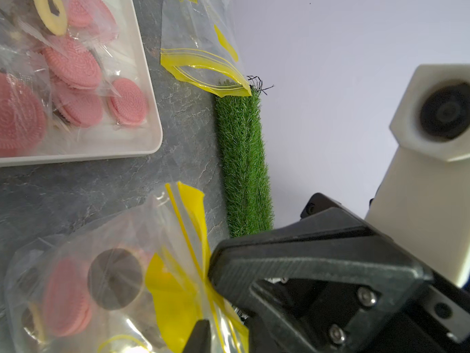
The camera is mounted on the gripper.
delta to the ziploc bag at (200, 57) (gripper frame): 3 cm left, then 11 cm up, then 32 cm forward.
the white tray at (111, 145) horizontal side vs hand: Left.
forward distance from the fingertips along the gripper's pointing direction to the white tray: 16 cm.
